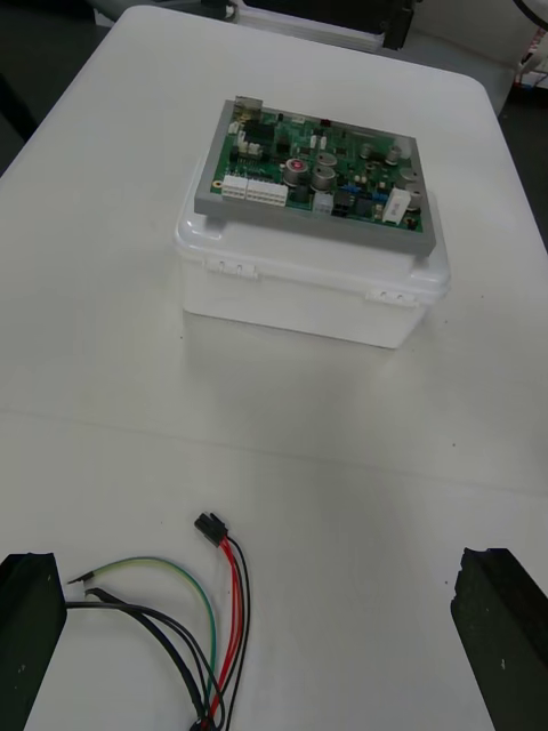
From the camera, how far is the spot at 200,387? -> 41.8 cm
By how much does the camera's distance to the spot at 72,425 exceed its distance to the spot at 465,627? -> 27.9 cm
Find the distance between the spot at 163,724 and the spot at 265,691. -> 6.6 cm
